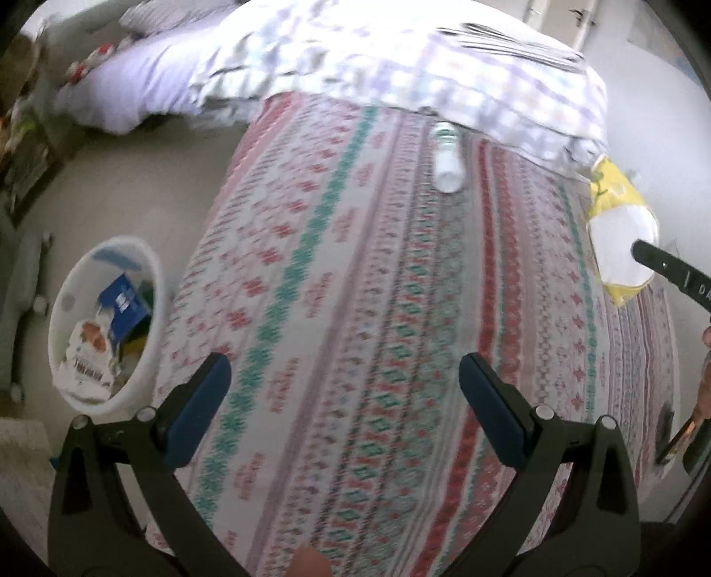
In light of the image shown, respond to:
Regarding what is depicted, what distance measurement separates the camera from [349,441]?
0.15m

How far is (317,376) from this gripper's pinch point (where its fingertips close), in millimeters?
55

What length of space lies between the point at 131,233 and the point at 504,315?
0.82 metres

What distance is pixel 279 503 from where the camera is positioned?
5.04 inches

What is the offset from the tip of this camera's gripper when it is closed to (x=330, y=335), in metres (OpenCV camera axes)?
(-0.010, 0.004, 0.056)

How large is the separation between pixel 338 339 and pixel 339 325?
10 millimetres

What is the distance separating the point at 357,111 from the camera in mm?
317

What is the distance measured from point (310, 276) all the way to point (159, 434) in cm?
16.1

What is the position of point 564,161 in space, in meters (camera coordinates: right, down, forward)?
(0.324, -0.174, 0.277)

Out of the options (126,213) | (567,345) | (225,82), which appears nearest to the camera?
(567,345)

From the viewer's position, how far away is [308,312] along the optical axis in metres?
0.19

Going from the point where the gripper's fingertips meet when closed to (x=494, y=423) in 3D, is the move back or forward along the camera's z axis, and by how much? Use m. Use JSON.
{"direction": "back", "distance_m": 0.057}

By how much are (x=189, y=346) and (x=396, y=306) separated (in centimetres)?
15.7

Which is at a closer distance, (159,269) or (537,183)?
(159,269)

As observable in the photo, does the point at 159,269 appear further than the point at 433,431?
Yes

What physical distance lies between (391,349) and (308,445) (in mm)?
87

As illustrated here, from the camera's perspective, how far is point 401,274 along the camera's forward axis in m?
0.21

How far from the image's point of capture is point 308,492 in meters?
0.13

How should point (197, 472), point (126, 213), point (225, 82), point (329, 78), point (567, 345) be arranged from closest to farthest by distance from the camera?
point (197, 472) → point (567, 345) → point (329, 78) → point (225, 82) → point (126, 213)

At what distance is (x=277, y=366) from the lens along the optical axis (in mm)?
173

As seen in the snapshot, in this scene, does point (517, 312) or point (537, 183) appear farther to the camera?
point (537, 183)

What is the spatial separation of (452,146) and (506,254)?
12.5 cm

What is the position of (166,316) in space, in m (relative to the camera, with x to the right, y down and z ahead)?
(-0.142, 0.030, 0.183)

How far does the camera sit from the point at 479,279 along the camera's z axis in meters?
0.22

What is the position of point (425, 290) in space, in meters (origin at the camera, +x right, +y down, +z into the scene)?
(0.063, 0.009, 0.209)

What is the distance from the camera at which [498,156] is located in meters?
0.31

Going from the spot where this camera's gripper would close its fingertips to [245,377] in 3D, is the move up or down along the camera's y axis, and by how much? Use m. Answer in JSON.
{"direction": "down", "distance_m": 0.031}
